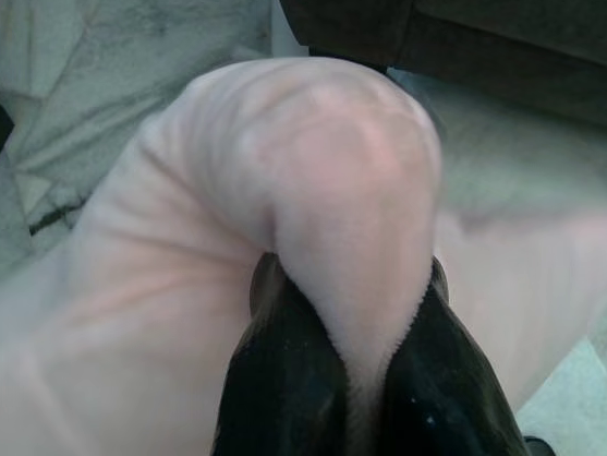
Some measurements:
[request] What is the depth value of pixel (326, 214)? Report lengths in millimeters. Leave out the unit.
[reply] 61
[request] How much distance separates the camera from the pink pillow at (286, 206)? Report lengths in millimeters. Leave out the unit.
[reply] 64
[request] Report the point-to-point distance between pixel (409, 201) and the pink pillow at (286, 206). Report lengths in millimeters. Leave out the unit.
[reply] 18
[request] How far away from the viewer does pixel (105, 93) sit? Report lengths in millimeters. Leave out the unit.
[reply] 834
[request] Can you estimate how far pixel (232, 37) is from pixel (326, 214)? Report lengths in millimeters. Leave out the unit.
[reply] 897
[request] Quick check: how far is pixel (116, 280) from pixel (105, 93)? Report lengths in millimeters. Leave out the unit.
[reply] 826
